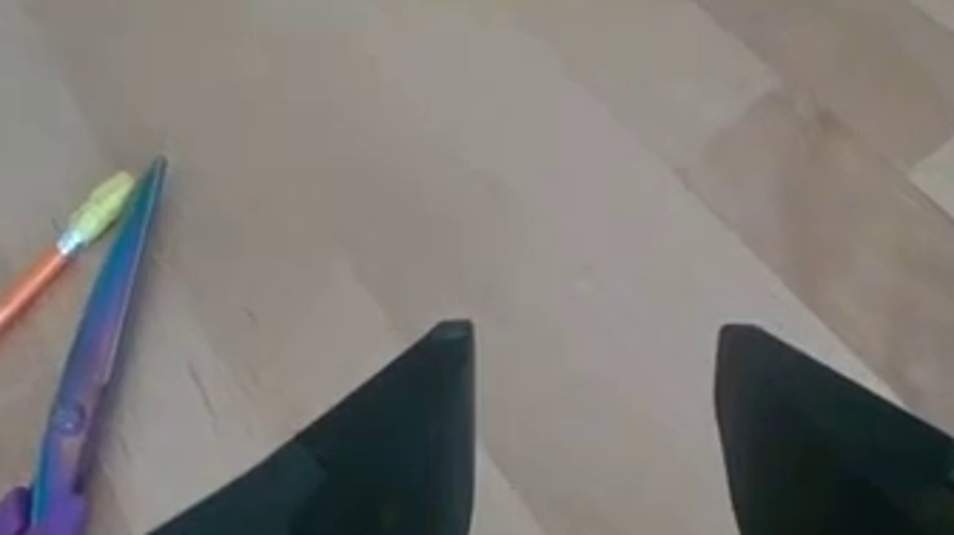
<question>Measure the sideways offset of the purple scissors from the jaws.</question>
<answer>14.5 cm to the left</answer>
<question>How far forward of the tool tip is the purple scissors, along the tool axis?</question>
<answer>11.7 cm</answer>
